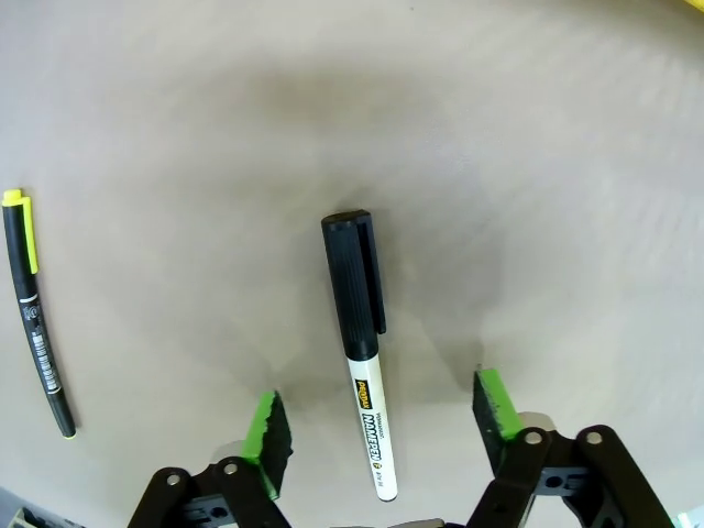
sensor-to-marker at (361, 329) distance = 14 cm
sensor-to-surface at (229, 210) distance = 13 cm
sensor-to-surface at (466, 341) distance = 15 cm
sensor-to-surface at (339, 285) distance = 13 cm
